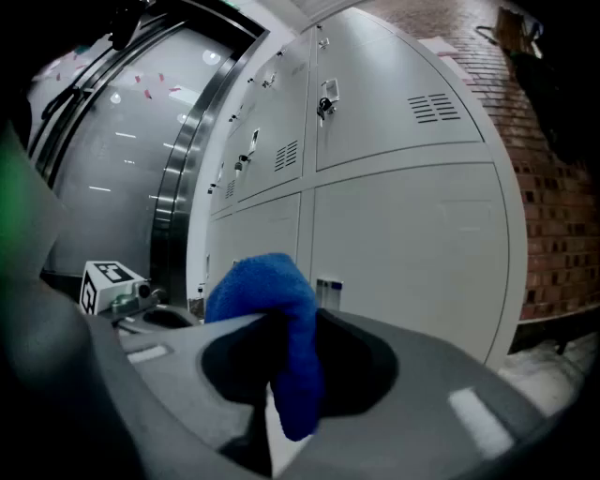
the spot at pixel (322, 267) camera depth ... 8.2in.
depth reading for the spot at pixel (283, 139) ... 12.1in.
further back: the spot at pixel (266, 227) or the spot at pixel (313, 153) ... The spot at pixel (266, 227).
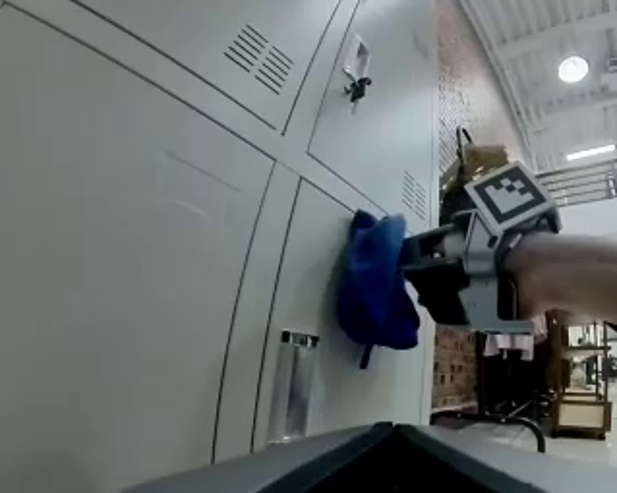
the spot at pixel (515, 62) camera depth ... 100.6in.
depth reading for the spot at pixel (343, 360) ... 11.0in.
further back: the spot at pixel (335, 298) or the spot at pixel (312, 55) ... The spot at pixel (312, 55).
